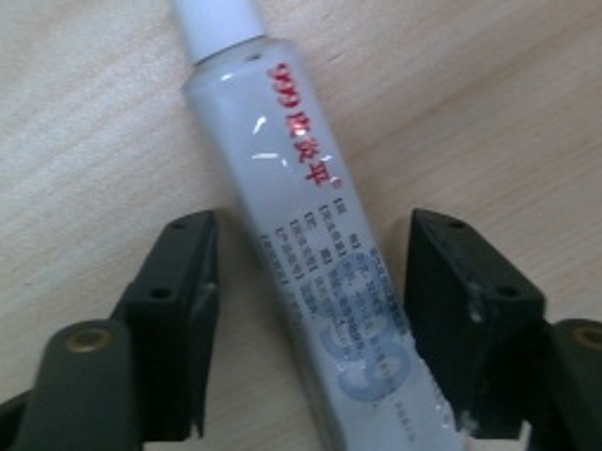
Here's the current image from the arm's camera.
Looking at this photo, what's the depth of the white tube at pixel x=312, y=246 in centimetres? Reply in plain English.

Depth: 9.6 cm.

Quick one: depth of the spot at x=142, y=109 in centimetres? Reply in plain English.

It's roughly 10.1 cm from the lens.

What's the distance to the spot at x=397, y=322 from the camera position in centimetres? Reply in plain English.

Somewhere near 9.0 cm.

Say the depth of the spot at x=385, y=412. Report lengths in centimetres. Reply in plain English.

The camera is 9.7 cm from the spot at x=385, y=412.

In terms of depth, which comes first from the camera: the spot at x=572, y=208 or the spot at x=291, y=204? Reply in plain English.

The spot at x=291, y=204 sits closer.

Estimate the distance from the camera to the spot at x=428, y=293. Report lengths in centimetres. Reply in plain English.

Its depth is about 8.5 cm.

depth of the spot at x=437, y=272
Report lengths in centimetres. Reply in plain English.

Somewhere near 8.2 cm.

